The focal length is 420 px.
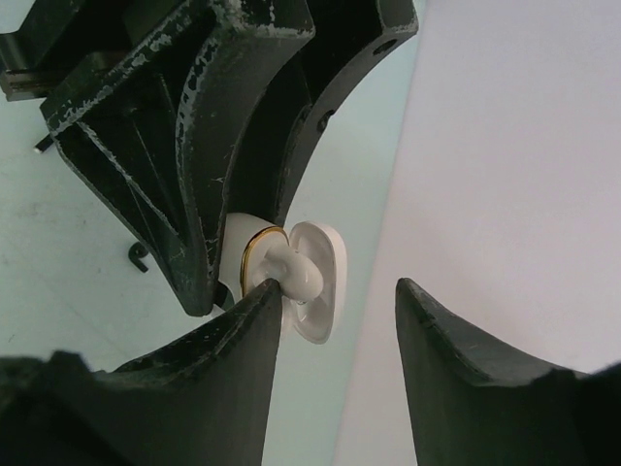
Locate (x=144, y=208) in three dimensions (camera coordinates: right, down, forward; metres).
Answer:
(-0.056, -0.008, 0.146)

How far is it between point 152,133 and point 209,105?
0.042 meters

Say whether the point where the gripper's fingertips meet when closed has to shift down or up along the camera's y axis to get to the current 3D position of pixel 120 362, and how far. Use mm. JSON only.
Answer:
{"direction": "down", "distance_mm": 101}

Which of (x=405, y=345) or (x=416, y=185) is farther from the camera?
(x=416, y=185)

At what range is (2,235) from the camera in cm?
30.1

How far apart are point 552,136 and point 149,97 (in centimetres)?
73.0

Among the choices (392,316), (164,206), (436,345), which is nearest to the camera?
(436,345)

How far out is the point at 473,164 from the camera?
741mm

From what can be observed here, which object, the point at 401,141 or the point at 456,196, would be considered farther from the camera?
the point at 401,141

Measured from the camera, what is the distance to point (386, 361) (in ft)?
2.535

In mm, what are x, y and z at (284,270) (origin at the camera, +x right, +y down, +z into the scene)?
(-8, 13, 142)

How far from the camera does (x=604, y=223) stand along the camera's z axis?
0.615 meters

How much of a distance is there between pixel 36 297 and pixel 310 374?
0.442 metres

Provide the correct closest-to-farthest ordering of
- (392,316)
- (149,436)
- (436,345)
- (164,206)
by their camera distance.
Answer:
(149,436)
(436,345)
(164,206)
(392,316)

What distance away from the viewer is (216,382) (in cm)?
7.6

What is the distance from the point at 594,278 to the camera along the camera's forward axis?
61.2cm

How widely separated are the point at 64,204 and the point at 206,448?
12.42 inches

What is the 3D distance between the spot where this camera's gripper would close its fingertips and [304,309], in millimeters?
19

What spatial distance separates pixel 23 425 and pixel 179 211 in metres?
0.101

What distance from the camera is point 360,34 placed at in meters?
0.107

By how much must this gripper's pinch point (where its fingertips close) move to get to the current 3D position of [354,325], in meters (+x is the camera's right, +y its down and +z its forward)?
(0.075, 0.156, 0.633)

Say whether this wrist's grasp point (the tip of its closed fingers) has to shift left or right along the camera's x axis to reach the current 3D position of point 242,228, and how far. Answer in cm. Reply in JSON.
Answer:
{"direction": "left", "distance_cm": 3.2}

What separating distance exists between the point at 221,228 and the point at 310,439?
26.49 inches

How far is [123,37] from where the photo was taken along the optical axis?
0.369 feet

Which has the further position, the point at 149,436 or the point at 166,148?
the point at 166,148

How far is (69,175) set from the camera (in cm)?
33.1

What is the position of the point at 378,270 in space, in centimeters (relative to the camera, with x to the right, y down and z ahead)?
(13.4, 7.3, 80.9)
